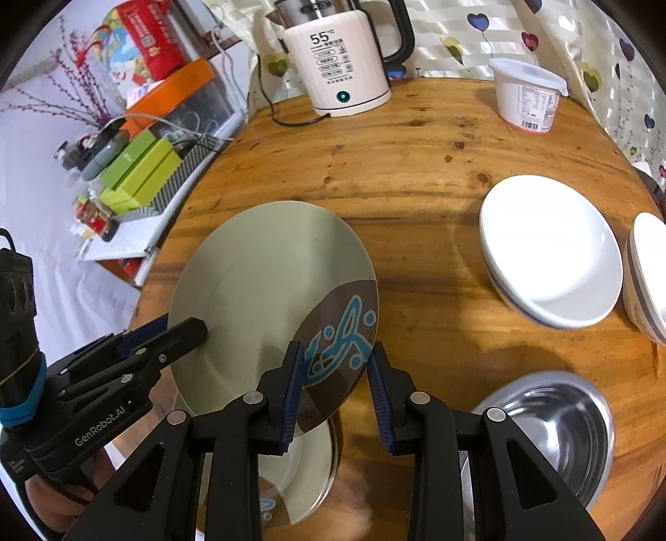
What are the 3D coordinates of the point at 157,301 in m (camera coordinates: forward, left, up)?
(0.289, 0.238, -0.025)

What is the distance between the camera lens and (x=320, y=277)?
141 millimetres

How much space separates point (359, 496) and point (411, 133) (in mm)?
383

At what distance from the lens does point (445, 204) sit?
8.46 inches

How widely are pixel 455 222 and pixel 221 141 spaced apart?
56.3 centimetres

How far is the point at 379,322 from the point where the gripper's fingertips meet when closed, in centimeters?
6.6

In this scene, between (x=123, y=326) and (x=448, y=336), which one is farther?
(x=123, y=326)

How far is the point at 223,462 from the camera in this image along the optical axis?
48 millimetres

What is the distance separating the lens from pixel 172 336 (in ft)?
0.423

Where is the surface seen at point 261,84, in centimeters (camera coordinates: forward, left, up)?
(40.2, 14.9, 41.6)

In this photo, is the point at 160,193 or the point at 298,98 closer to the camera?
the point at 160,193

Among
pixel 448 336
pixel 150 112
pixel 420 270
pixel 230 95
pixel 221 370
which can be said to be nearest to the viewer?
pixel 221 370

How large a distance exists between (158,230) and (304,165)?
31.3cm

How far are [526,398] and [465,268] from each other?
11.0 centimetres

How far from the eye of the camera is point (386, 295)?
194 mm

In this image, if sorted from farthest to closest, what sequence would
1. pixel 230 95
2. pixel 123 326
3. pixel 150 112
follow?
pixel 123 326
pixel 230 95
pixel 150 112

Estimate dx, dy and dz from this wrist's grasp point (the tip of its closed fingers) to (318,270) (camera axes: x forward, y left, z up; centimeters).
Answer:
(1.4, 0.9, 4.4)

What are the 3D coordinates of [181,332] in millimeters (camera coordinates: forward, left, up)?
(135, 92, -30)

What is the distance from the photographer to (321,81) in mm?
305

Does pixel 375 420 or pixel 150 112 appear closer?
pixel 375 420

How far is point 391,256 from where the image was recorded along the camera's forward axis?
0.683 ft

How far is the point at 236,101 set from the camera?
558 millimetres

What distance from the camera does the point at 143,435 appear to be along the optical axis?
7.84 inches

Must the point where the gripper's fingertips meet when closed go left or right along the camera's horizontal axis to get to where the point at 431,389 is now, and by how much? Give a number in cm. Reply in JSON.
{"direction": "right", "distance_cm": 6.5}

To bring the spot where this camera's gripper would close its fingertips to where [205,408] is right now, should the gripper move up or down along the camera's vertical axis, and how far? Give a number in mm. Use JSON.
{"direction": "down", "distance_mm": 39}

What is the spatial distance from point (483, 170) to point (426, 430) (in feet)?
0.867

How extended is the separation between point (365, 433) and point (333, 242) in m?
0.126
